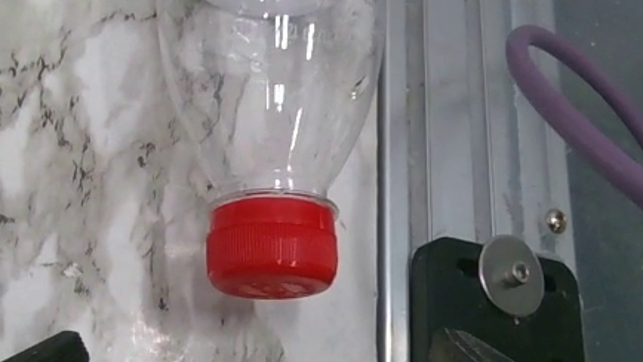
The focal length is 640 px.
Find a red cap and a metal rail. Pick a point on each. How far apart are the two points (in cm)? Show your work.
Red cap: at (273, 247), depth ≈ 14.6 cm
Metal rail: at (396, 198), depth ≈ 22.3 cm
Offset in the image plane ≈ 4.5 cm
Depth offset = 22.3 - 14.6 = 7.7 cm
Straight-line distance = sqrt(offset in the image plane^2 + depth offset^2) = sqrt(4.5^2 + 7.7^2) = 8.9 cm
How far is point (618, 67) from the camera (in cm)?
29.6
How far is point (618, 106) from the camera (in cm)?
27.6
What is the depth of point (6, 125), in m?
0.171
